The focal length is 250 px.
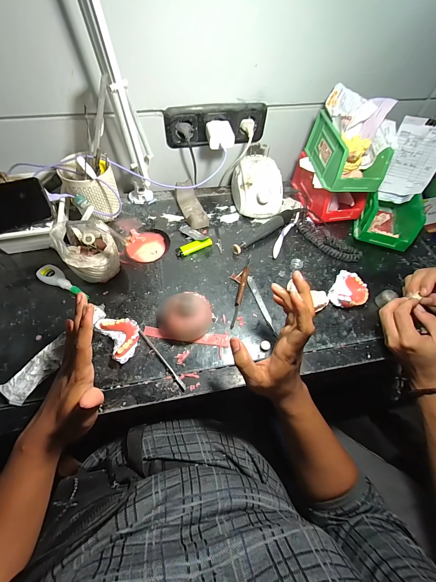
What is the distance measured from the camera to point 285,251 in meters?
0.540

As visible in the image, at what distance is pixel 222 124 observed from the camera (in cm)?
53.5

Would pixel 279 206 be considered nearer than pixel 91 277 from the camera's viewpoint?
No

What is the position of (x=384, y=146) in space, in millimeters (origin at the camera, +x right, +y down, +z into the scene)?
(312, -271, 475)

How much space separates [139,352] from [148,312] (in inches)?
2.90

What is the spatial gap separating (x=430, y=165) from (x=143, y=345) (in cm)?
67.5

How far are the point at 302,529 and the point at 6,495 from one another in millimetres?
330

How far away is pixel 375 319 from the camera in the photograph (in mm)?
463

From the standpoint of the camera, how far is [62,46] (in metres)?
0.408

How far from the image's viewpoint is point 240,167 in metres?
0.585

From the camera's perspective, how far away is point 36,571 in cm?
28.8

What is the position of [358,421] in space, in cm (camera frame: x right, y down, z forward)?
(48.3, 45.0, 87.2)

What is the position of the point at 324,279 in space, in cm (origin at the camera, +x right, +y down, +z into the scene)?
(21.4, -2.4, 51.2)

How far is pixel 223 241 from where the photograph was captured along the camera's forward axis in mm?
557

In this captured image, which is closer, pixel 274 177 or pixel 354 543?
pixel 354 543

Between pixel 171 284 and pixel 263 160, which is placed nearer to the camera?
pixel 171 284

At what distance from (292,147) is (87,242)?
1.847ft

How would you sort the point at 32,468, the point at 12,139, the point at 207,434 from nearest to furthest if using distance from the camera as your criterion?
the point at 32,468 < the point at 207,434 < the point at 12,139

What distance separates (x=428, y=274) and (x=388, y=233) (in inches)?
7.01

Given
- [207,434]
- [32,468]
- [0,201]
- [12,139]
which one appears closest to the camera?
[32,468]

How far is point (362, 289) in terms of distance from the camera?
1.561 feet

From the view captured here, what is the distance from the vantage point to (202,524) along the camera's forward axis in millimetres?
280

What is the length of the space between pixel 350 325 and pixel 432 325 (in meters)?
0.114
